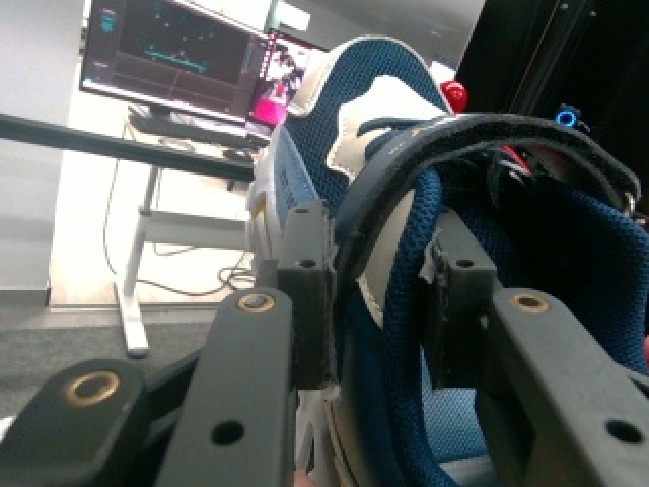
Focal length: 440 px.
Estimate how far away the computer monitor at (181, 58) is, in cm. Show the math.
Real size ~ 58.9 cm
Edge pixels: (85, 43), (257, 71)
Size in the image = sqrt((257 - 85)**2 + (71 - 43)**2) = 174 px
Distance from the camera = focal length * real size / size in the image = 440 * 58.9 / 174 = 148.9 cm
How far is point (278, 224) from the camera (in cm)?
14.4
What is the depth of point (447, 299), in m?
0.082
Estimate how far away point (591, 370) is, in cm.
5.9
